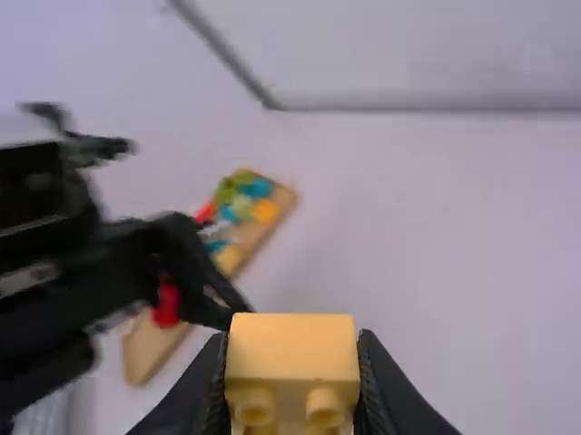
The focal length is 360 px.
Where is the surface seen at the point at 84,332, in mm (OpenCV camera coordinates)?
(-109, 58, 185)

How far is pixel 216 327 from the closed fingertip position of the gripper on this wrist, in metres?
0.118

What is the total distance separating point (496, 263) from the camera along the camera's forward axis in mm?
287

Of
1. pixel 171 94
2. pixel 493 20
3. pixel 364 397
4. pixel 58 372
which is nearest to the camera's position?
pixel 364 397

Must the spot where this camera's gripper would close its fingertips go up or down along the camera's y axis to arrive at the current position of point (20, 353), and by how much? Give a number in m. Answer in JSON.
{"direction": "down", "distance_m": 0.027}

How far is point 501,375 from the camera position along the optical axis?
235 millimetres

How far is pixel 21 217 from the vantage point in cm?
15.1

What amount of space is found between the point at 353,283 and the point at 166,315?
209mm

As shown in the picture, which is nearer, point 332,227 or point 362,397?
point 362,397

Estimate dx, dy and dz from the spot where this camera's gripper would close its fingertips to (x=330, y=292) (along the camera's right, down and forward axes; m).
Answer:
(0.042, 0.042, 0.293)

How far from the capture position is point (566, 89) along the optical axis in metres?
0.325

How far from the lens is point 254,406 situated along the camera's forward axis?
80 mm

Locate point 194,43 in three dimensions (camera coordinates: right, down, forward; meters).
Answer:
(-0.211, -0.387, 0.768)

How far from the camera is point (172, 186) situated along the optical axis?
0.827m

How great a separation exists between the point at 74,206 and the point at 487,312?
0.280 meters

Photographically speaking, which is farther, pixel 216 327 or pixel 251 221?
pixel 251 221

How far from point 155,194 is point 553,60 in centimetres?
74.5

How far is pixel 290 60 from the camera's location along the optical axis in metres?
0.655

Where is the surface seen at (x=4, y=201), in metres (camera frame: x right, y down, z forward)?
(-0.117, -0.008, 0.143)

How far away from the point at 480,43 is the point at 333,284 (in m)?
0.288

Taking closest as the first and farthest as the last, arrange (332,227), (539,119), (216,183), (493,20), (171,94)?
1. (493,20)
2. (539,119)
3. (332,227)
4. (171,94)
5. (216,183)

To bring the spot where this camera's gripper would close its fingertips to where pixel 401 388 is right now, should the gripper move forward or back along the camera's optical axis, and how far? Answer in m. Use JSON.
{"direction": "back", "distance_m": 0.031}

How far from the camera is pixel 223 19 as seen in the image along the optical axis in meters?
0.731

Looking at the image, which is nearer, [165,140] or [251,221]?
[251,221]

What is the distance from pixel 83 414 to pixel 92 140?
601mm

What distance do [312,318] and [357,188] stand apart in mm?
402

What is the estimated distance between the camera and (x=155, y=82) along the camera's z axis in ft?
2.476
